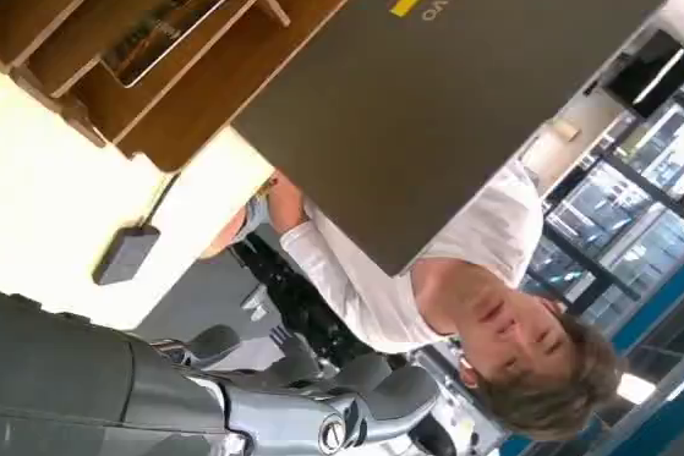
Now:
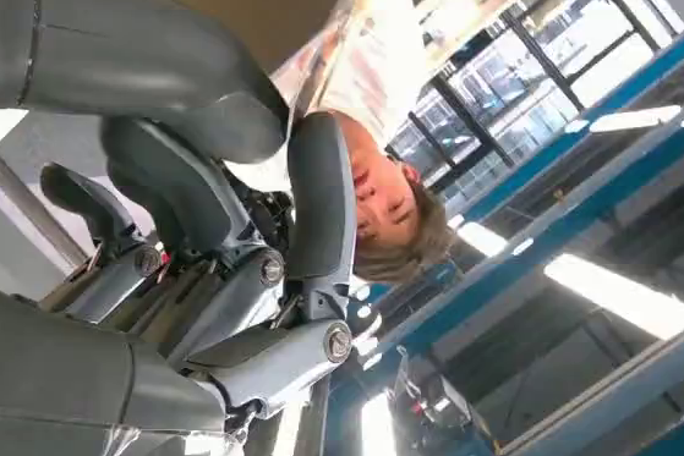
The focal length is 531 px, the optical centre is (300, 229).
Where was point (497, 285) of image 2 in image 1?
[659, 439]
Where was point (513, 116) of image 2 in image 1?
[623, 246]
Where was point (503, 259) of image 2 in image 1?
[657, 407]
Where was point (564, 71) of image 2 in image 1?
[672, 193]
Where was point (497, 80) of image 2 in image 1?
[597, 211]
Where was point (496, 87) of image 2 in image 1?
[597, 218]
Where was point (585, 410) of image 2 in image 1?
out of view
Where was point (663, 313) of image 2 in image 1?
out of view
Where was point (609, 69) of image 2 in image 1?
out of view
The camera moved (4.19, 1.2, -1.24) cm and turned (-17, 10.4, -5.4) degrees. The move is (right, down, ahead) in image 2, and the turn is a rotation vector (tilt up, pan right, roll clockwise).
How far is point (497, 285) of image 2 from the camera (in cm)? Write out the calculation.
Match in image 1: (659, 439)
Lens distortion: small
Without the rotation = (659, 439) rotated by (17, -10.4, 5.4) degrees = (503, 284)
Parallax in x = 503 - 497 = 6 px, too small to triangulate
Estimated depth ≈ 409.1 cm
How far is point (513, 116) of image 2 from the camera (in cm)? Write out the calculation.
Match in image 1: (623, 246)
Lens distortion: small
Without the rotation = (623, 246) rotated by (17, -10.4, 5.4) degrees = (513, 115)
Parallax in y = 115 - 116 = -1 px, too small to triangulate
Estimated depth ≈ 570.9 cm
